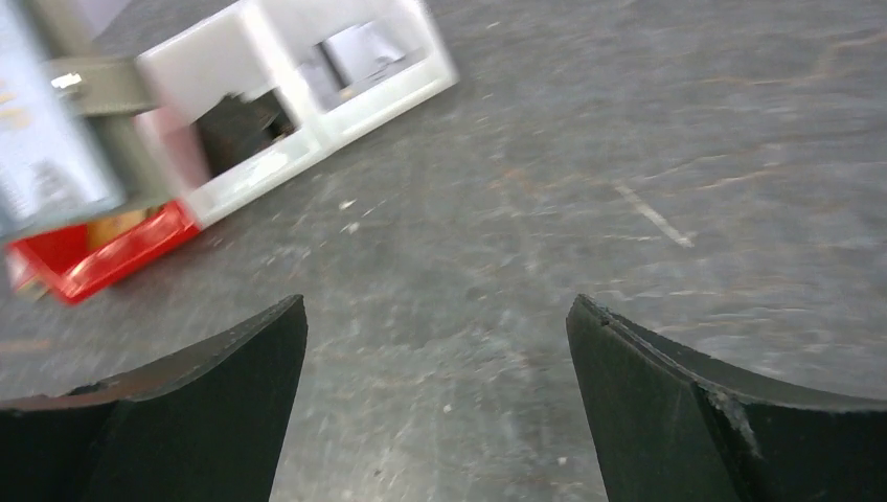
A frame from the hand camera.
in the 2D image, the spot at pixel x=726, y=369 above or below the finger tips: below
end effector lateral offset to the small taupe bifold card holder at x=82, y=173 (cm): left: 16
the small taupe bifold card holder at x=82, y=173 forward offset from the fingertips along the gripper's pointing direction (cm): 7
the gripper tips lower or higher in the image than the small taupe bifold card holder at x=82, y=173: lower
